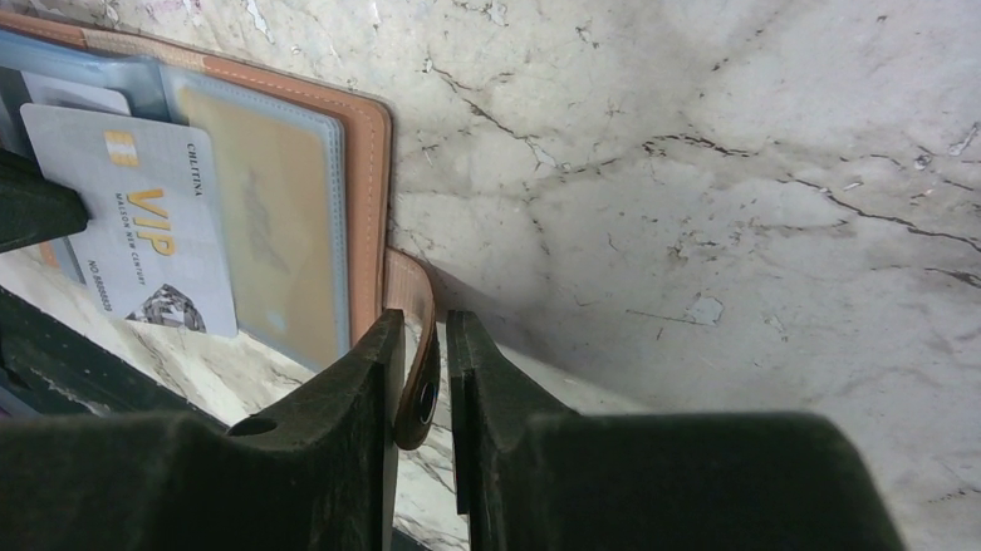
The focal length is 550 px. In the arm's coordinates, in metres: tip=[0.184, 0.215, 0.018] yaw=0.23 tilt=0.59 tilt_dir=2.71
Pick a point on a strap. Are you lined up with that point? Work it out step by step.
Strap: pixel (410, 293)
Spot straight below the gripper: (427, 320)
Error right in the picture: about -0.009 m
Error up in the picture: about 0.003 m
Picture right, in the arm's axes = (cos(yaw), sin(yaw)) = (cos(0.23), sin(0.23)) = (0.974, 0.228)
Picture up, in the arm's axes = (-sin(yaw), cos(yaw)) = (-0.228, 0.974)
Move = error right * picture right + error up * picture up = -0.009 * (0.974, 0.228) + 0.003 * (-0.228, 0.974) = (-0.009, 0.001) m
Goal = tip + move = (0.184, 0.215) + (-0.009, 0.001) = (0.175, 0.216) m
Distance to move = sqrt((-0.009)^2 + 0.001^2) = 0.009 m
Lined up (within 0.02 m)? 0.009 < 0.02, so yes
